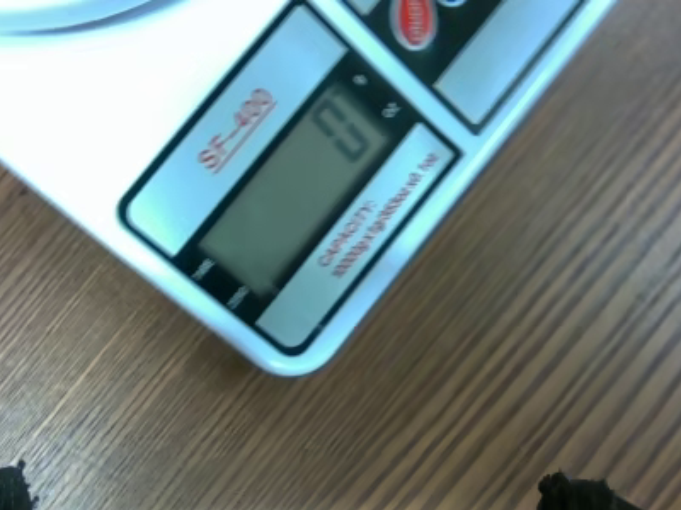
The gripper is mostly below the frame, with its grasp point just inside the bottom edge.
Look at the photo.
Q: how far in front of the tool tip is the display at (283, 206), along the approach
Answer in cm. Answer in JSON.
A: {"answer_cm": 5.8}
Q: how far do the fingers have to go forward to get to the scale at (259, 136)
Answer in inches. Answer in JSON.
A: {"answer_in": 2.5}
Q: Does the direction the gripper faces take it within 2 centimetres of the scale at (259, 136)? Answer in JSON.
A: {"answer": false}
